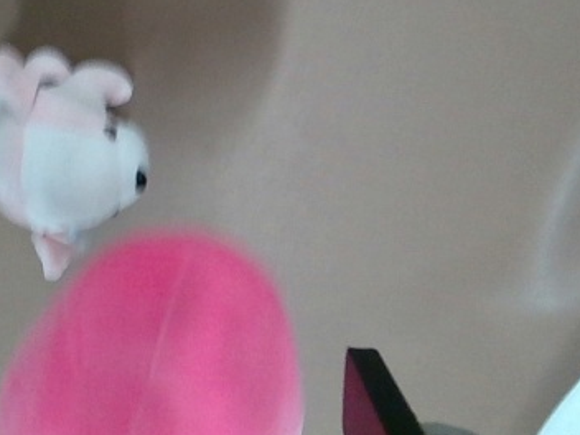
Operator: I need to point straight at the toy. How much left/right, how much up/down (cm)? Round it. Format: JSON Positive means left and down.
Robot: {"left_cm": 1, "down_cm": 3}
Operator: Work out how far left or right the small pale pink-and-white puppy plush is from the claw. Report lengths in cm. Round it. Format: JSON Use signs: + is left.
Robot: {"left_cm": 9}
Operator: How far ahead of the fingertips, in the direction they point, is the toy (cm)? Round it. Format: JSON
Robot: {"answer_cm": 6}
Operator: How far back from the lens is the small pale pink-and-white puppy plush (cm)? Round it. Format: JSON
Robot: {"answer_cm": 45}
